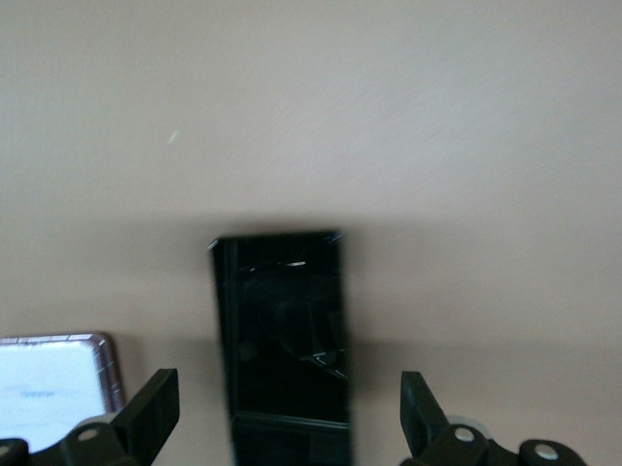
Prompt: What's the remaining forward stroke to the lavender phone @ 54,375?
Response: 50 mm ahead.

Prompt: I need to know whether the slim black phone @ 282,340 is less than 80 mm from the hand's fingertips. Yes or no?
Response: yes

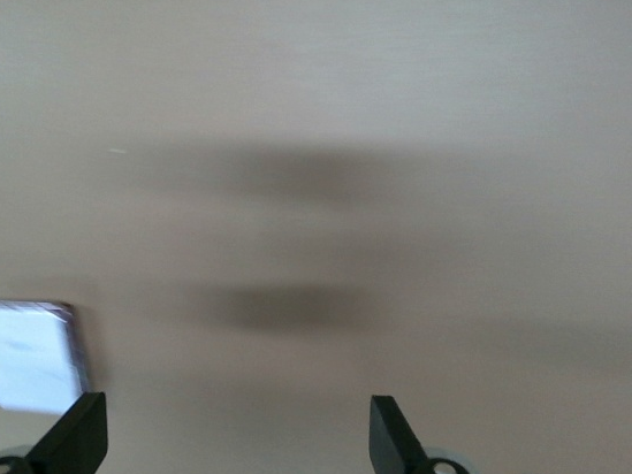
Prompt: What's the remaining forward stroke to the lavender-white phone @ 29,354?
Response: 169 mm ahead.

